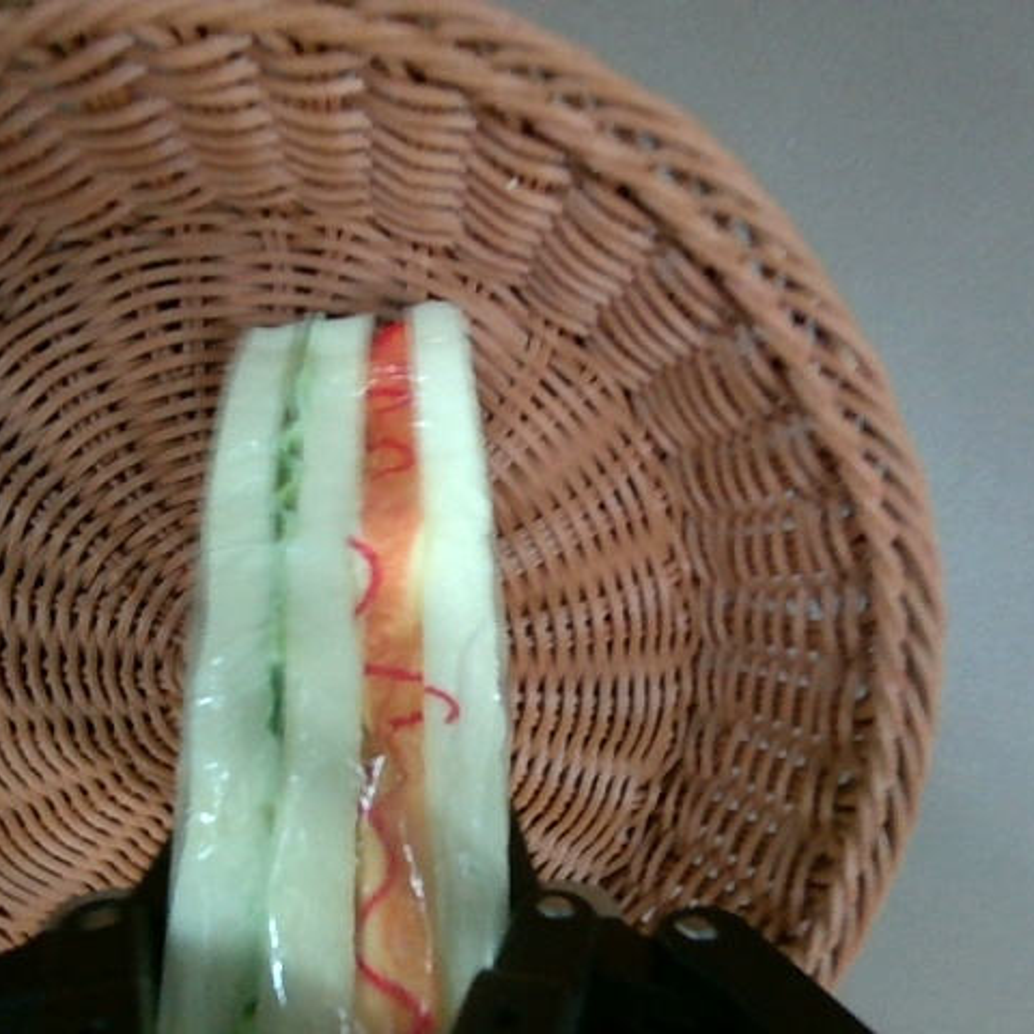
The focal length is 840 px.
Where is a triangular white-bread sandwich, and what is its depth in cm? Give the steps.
Location: (341, 795)
Edge pixels: (192, 659), (504, 685)
Size in the image = sqrt((504 - 192)^2 + (685 - 659)^2) = 313 px
True size: about 4.8 cm
Depth = focal length * true size / size in the image = 840 * 4.8 / 313 = 12.9 cm
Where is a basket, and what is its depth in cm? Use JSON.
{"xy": [39, 205], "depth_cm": 17.5}
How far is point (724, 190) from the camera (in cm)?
15.4
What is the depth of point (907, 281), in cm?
21.7
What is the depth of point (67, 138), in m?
0.163
